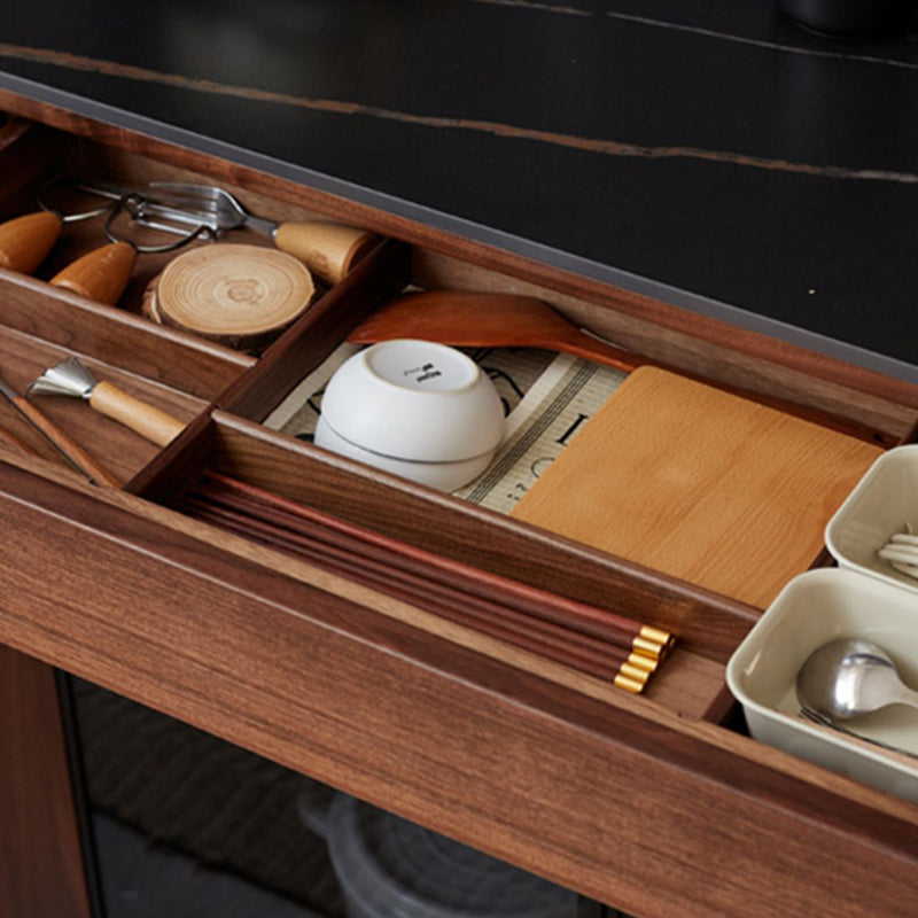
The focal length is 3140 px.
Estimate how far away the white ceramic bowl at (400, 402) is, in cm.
162.4
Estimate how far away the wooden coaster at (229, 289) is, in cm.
173.0
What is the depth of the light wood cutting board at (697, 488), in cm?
160.3
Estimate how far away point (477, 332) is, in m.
1.71
